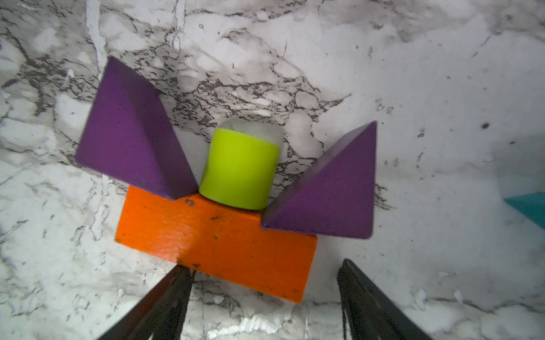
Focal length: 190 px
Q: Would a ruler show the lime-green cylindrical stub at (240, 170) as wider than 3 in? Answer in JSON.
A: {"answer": false}
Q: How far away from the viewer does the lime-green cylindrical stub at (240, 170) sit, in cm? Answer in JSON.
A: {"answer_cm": 8.4}
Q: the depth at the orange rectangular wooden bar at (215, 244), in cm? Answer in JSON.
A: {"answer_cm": 8.5}
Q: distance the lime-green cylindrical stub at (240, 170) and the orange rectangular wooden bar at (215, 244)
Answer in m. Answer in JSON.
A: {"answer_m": 0.033}
